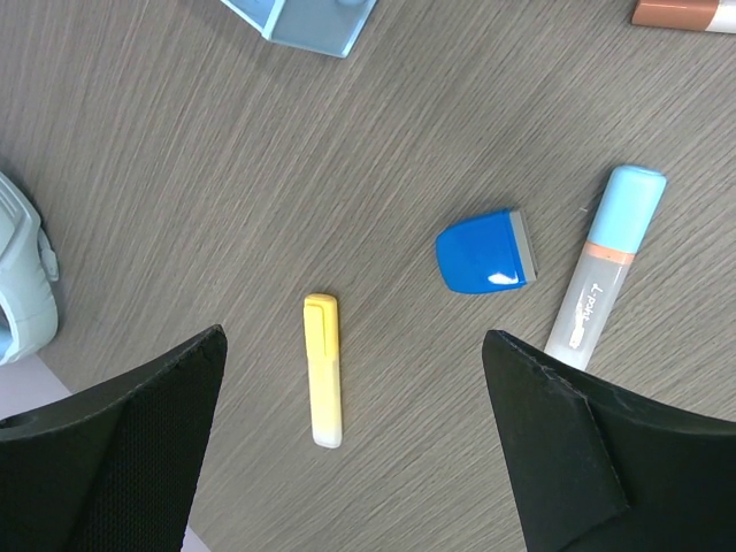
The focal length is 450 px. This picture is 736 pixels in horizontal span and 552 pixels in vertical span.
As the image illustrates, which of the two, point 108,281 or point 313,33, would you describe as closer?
point 313,33

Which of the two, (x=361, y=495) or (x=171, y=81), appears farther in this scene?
(x=361, y=495)

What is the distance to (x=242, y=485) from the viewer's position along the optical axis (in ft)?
1.335

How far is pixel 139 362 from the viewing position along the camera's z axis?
1.383 ft

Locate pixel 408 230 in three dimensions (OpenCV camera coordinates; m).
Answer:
(0.025, -0.030, 0.281)

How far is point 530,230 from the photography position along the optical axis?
0.826ft

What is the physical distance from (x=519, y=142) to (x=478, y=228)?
5.2 centimetres

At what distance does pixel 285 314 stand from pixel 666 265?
24.2 cm

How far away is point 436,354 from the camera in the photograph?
0.295m

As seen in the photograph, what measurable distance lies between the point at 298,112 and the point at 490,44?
0.123m

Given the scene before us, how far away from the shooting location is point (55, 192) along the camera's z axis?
40.8 cm

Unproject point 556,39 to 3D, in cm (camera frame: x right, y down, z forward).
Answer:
(9.3, -11.9, 22.3)

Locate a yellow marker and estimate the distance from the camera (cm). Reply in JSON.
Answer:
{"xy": [323, 368], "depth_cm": 31.6}

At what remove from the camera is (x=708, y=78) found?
20.3 cm

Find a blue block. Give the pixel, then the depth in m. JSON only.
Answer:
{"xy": [485, 252], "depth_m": 0.243}

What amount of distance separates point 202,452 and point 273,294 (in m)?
0.216

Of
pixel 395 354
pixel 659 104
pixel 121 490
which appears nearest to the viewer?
pixel 121 490

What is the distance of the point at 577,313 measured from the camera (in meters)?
0.238

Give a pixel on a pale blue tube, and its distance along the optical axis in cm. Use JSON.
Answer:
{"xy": [604, 265], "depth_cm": 22.5}

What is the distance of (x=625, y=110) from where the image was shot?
21.9 cm
